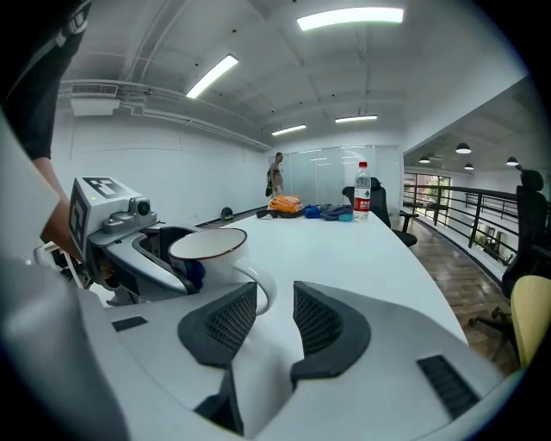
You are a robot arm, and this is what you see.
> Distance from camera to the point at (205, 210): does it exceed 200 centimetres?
Yep.
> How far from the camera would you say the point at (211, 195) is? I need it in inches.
146.7 inches.
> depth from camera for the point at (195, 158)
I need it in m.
Around 3.166 metres.
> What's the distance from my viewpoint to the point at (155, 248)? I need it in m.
0.135 metres or so.
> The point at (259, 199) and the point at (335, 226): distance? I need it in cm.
Around 527.8 centimetres.
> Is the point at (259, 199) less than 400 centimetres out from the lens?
Nope.
